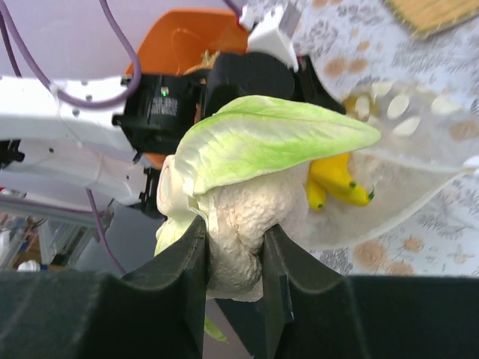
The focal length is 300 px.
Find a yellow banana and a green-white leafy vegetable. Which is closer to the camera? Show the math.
Yellow banana: at (315, 191), depth ≈ 37.4 cm
Green-white leafy vegetable: at (260, 134), depth ≈ 11.6 cm
Comparison: 11.6 < 37.4
Closer to the camera: green-white leafy vegetable
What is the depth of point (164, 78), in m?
0.30
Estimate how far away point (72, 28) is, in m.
0.62
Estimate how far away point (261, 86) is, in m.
0.24
